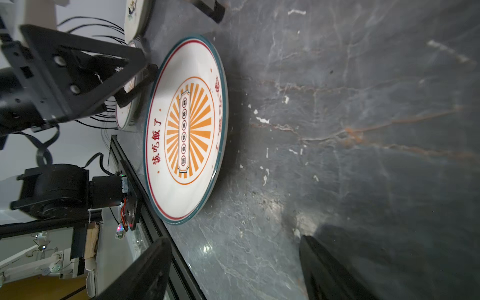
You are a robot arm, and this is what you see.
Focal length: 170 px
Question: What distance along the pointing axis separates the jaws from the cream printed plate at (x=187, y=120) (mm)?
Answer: 135 mm.

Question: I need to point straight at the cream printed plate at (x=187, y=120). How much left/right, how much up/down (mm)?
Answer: 55 mm left, then 25 mm up.

